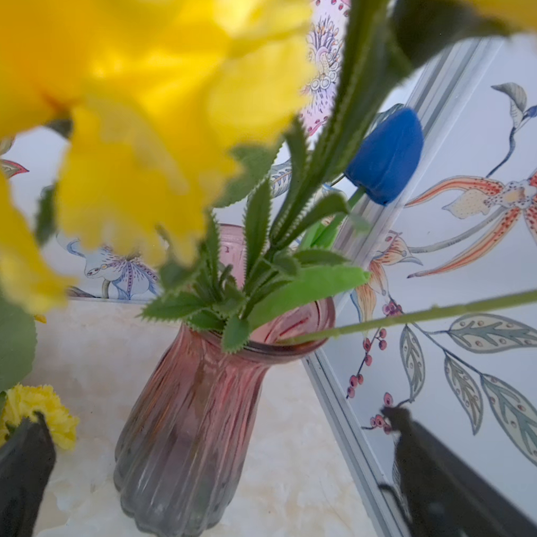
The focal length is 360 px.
<question>Give the distance from the end effector fingertips to the yellow pompom flower @ <26, 399>. Measure in centimetres. No need to be exact. Tell me briefly.</question>
<answer>Something like 24 cm.</answer>
<question>which way to nudge the arm for the vase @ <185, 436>, left or right
Answer in a sentence.</question>
<answer>Pretty sure it's left.</answer>
<question>How far is the vase in front of your fingers, counting only the direction they point (centimetres)? No need to be exact. Answer in a sentence.</question>
<answer>The vase is 10 cm ahead.</answer>
